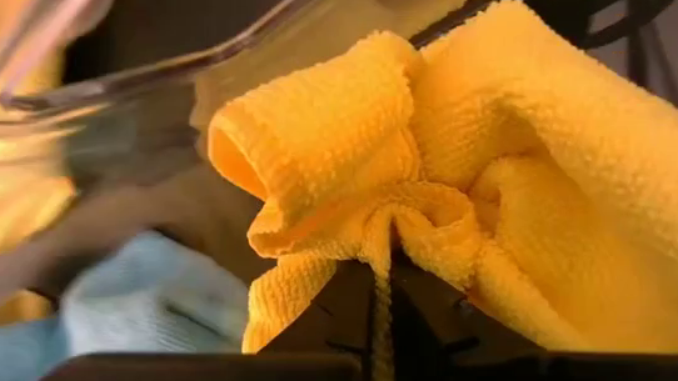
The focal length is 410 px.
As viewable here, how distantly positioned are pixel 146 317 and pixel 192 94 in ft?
0.26

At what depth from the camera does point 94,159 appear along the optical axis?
0.17m

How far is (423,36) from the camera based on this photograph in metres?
0.11

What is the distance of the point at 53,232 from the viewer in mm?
189

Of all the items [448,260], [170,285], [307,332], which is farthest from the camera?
[170,285]

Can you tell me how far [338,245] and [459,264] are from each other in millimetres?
27

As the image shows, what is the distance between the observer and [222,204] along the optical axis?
15.3 cm

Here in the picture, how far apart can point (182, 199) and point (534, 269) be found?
0.13 metres

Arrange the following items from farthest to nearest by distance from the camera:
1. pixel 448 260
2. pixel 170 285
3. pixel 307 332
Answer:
pixel 170 285, pixel 448 260, pixel 307 332

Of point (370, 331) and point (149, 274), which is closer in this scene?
point (370, 331)

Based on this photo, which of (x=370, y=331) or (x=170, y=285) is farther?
(x=170, y=285)

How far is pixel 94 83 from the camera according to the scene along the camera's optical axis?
0.15 metres

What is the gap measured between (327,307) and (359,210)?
0.03 meters

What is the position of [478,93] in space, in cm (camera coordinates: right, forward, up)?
(3.0, 8.8, 2.1)

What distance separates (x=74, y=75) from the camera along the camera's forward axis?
154mm

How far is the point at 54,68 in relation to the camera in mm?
156

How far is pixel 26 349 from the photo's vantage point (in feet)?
0.59

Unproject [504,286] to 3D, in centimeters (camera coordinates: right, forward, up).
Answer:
(3.5, 8.5, -2.1)

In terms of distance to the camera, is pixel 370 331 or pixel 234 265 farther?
pixel 234 265

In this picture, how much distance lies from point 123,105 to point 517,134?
13.6 centimetres

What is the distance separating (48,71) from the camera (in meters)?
0.16

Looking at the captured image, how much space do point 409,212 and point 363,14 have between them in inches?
2.36

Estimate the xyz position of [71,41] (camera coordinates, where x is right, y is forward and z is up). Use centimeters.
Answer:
(-9.8, 15.0, 5.5)
